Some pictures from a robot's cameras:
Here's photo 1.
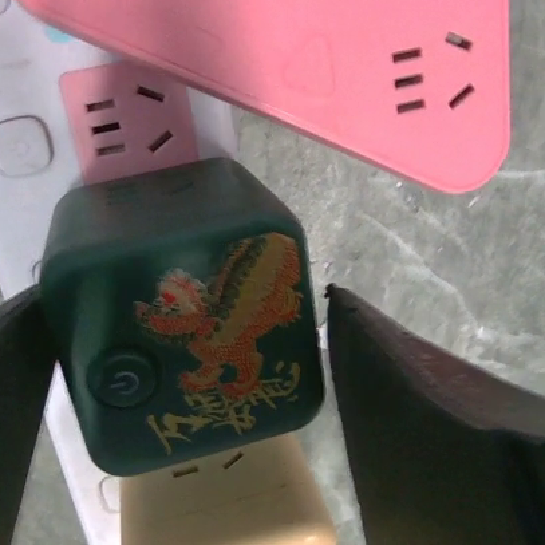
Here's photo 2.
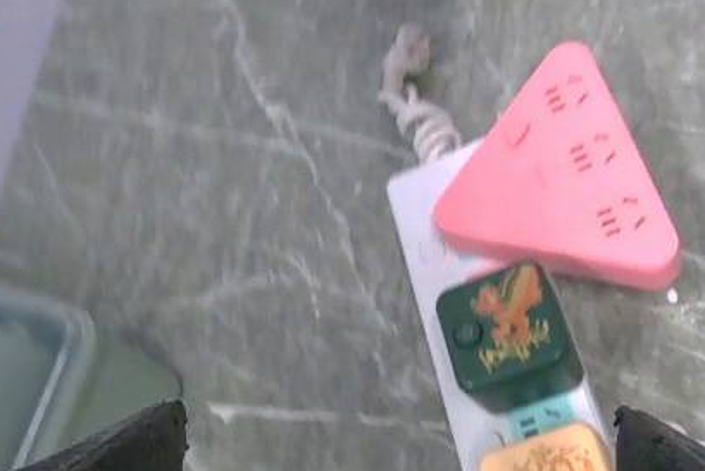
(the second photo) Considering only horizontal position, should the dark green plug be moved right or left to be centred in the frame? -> Left.
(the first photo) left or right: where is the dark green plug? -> Left.
